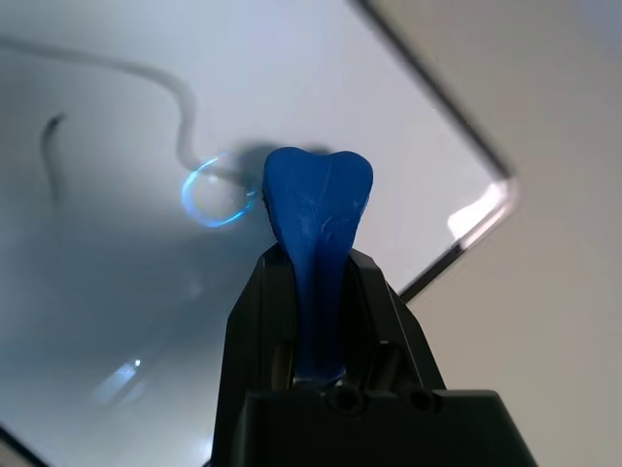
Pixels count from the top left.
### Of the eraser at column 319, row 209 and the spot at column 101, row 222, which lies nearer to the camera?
eraser at column 319, row 209

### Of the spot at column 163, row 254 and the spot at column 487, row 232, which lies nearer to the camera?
spot at column 163, row 254

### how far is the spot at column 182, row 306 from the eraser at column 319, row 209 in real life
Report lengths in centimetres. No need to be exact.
8

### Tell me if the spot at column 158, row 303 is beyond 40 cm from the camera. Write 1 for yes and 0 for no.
0

